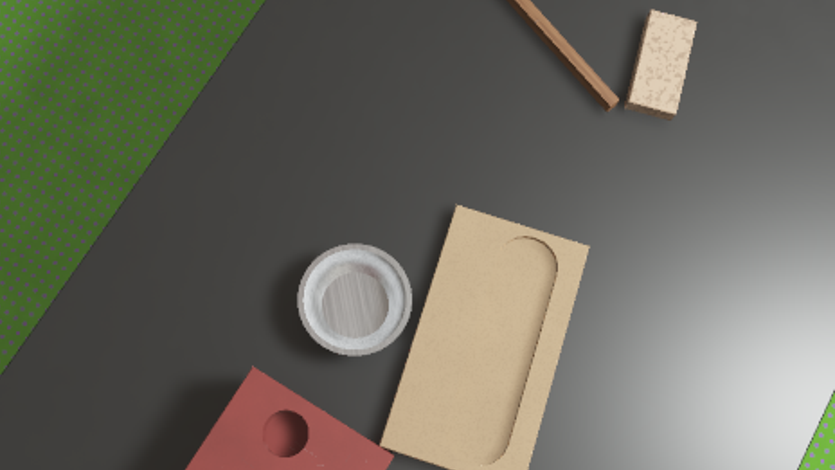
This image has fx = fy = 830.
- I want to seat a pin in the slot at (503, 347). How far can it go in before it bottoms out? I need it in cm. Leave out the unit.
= 0.6
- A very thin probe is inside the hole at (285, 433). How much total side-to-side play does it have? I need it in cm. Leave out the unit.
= 3.1
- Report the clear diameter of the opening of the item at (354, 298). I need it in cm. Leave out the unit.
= 7.6
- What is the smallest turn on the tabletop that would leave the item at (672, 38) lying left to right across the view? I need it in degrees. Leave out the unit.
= 74
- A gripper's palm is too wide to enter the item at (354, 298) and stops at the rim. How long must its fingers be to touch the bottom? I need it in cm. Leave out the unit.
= 2.3
